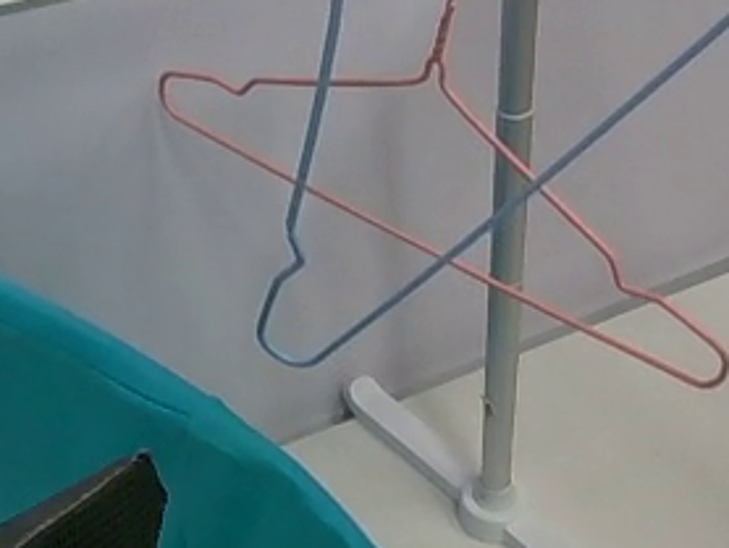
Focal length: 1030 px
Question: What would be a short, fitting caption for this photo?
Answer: Two wire hangers by a metal pole

Question: distance from camera to point column 334, row 148?
Answer: around 79.1 cm

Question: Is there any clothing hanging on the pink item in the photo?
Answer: No, the pink item is bare.

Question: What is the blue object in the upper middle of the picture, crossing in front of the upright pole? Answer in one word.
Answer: Hanger

